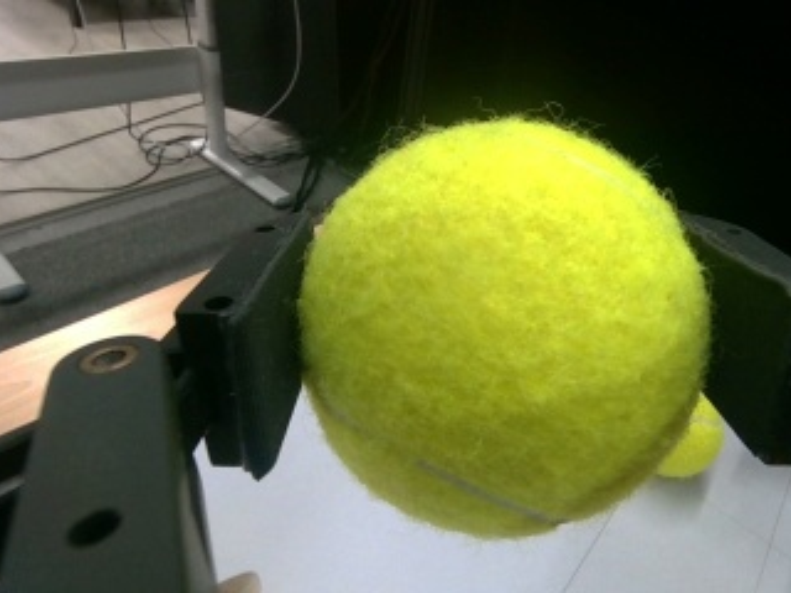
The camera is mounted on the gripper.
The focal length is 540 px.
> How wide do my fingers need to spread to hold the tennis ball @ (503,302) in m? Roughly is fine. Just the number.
0.07
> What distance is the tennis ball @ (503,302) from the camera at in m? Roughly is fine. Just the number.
0.08
